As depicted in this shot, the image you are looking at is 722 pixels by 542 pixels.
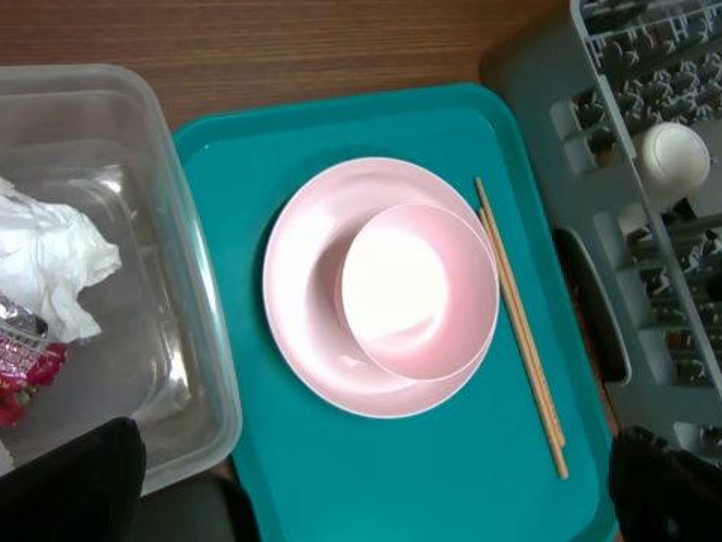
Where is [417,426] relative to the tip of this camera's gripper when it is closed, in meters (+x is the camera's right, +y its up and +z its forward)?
(0.040, -0.083, 0.270)

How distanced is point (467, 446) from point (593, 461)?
13.6cm

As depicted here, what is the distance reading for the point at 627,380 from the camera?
1.330ft

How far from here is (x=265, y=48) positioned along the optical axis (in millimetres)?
366

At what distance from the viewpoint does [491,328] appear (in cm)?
35.0

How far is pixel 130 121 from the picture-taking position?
0.806ft

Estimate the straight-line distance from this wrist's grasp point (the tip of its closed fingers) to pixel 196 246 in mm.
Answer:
159

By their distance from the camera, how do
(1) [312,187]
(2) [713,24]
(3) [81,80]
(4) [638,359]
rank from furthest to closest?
(2) [713,24] > (4) [638,359] > (1) [312,187] > (3) [81,80]

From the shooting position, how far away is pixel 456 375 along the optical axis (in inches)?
14.20

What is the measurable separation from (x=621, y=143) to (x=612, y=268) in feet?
0.33

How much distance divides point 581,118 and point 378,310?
228 millimetres

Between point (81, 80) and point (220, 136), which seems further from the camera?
point (220, 136)

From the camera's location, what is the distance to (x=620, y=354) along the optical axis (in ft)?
1.33

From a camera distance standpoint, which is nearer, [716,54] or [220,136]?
[220,136]

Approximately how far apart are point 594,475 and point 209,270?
38.5cm

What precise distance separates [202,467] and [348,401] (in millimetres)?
130

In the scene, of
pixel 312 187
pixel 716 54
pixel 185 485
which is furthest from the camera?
pixel 716 54

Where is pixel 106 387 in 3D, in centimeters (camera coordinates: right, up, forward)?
(-14.9, -6.8, 29.1)

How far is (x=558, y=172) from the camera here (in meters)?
0.41

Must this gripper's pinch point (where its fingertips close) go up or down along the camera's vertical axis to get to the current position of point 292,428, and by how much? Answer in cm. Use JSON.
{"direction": "down", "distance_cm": 7.2}

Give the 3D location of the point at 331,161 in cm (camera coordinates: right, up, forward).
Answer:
(-2.2, 8.2, 36.8)

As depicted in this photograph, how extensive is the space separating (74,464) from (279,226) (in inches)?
10.12

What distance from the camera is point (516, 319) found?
0.41m

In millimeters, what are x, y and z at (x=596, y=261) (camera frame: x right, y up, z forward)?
(199, 8, 405)

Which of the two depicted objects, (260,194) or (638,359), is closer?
(260,194)

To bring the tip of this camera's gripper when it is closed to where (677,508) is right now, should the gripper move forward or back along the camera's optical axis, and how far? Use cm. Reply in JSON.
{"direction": "back", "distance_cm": 2.1}

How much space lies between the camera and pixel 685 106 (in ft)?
1.64
